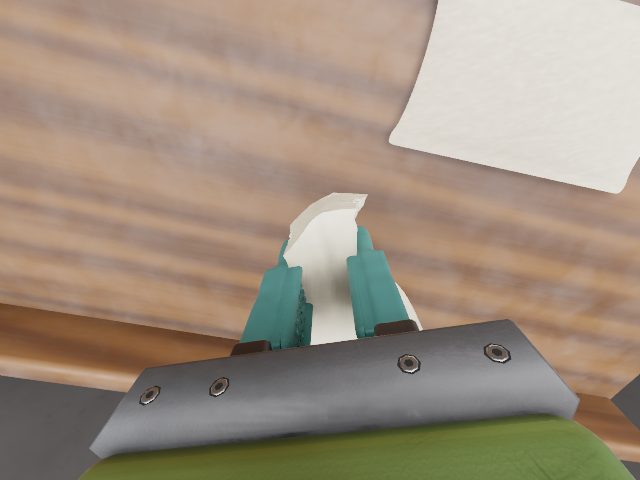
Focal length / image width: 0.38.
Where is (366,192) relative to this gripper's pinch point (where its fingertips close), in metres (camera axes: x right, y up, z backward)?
(0.039, 0.053, -0.097)

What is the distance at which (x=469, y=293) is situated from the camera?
0.994ft

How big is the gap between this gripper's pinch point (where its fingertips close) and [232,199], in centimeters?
14.5

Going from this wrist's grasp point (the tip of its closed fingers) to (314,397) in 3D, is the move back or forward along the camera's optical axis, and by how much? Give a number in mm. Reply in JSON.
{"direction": "back", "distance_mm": 99}

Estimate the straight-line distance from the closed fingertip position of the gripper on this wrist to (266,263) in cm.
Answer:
15.1

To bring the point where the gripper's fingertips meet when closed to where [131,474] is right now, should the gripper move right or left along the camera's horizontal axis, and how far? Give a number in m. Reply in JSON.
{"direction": "left", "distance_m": 0.039}

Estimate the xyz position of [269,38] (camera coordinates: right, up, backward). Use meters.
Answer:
(-0.038, 0.151, -0.198)

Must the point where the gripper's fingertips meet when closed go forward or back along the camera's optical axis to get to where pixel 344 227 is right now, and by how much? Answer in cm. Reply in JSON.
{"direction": "back", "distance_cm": 3.9}

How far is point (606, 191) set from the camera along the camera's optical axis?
24.0 centimetres

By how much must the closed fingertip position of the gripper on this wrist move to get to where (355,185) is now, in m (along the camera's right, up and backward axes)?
(0.028, 0.059, -0.095)

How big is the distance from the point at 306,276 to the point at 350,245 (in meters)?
0.027

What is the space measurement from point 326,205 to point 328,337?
7.5 centimetres

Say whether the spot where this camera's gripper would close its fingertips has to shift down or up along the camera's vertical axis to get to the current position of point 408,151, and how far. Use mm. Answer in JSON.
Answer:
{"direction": "up", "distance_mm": 86}

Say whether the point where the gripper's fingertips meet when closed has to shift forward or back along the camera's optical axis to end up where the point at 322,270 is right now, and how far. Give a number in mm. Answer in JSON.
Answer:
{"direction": "back", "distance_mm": 24}

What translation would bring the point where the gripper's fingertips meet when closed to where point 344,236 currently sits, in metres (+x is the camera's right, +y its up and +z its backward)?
(0.006, 0.009, 0.037)

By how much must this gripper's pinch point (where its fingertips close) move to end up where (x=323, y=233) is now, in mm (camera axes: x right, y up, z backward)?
(-3, 11, 33)

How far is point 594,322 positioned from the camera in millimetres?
320

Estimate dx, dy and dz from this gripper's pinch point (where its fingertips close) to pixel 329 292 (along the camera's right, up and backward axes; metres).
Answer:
(0.000, -0.019, 0.019)

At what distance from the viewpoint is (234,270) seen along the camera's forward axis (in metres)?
0.294

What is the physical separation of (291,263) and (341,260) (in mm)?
23
